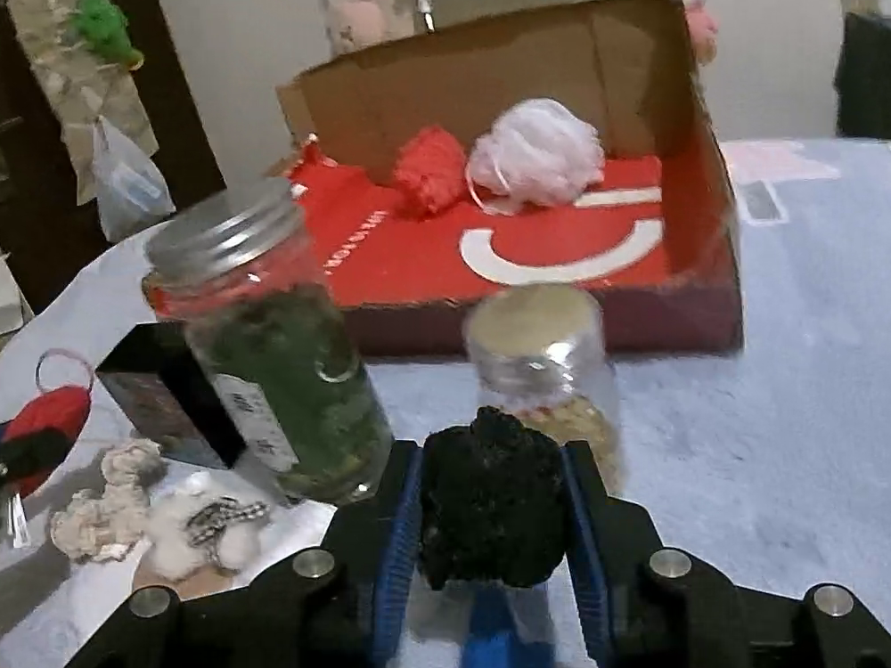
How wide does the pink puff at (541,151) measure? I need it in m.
0.103
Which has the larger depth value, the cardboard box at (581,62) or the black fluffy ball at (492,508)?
cardboard box
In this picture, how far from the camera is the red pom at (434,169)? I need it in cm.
41.4
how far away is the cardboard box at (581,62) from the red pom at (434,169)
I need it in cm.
14.8
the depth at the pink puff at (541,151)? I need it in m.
0.374
